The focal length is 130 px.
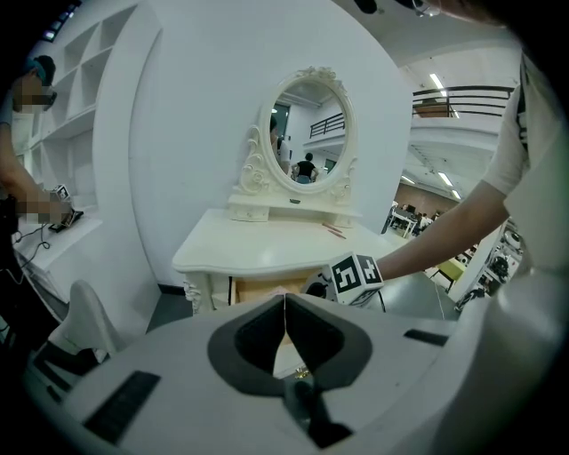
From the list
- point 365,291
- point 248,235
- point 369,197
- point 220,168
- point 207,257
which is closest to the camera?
point 365,291

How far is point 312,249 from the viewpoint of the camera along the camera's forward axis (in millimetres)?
471

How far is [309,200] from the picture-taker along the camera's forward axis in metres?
0.75

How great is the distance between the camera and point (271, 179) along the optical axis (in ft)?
2.15

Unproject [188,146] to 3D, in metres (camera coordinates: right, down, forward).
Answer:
(-0.469, -0.405, 0.523)

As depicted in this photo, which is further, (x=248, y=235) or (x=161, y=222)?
(x=161, y=222)

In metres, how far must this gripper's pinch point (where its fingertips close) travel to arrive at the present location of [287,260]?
0.28

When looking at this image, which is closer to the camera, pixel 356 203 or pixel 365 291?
pixel 365 291

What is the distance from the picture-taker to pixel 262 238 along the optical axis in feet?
1.57

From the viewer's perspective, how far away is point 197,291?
35.3 cm

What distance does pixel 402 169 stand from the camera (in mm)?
866

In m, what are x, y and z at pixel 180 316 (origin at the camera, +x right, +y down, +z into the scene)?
(-0.793, 0.690, 0.770)

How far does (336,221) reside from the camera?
28.87 inches

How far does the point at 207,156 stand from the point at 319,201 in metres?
0.65

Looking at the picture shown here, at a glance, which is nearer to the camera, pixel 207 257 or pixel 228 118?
pixel 207 257

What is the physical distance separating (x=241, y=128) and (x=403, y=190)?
225.08 inches

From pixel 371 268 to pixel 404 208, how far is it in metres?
5.67

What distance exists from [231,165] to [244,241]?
1.367 ft

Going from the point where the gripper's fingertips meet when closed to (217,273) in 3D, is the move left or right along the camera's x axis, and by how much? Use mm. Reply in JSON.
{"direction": "left", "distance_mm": 174}

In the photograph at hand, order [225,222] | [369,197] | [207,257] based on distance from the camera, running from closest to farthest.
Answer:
[207,257], [225,222], [369,197]

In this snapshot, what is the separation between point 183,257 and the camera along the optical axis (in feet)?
1.02

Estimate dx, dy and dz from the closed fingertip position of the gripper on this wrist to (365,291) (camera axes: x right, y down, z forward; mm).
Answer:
(118, 43, 64)

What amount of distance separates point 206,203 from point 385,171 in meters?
1.23

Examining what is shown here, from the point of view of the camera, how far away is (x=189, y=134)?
1.646ft

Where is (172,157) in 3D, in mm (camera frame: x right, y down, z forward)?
(-558, -357, 523)

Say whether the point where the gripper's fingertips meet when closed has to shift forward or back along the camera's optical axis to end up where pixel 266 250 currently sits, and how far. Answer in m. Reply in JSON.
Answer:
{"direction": "forward", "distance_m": 0.310}

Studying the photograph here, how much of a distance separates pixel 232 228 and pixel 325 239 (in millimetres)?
389
